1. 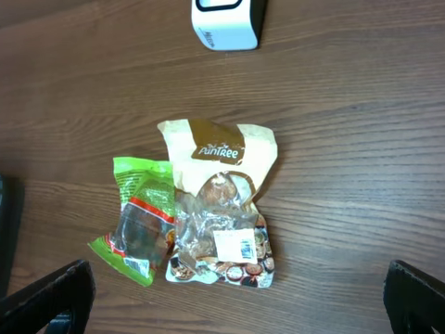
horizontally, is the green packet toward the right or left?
left
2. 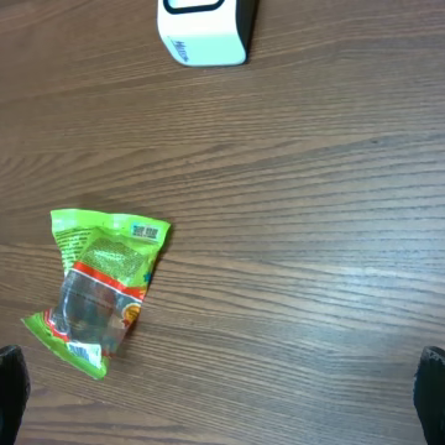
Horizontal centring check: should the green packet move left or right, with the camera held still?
right
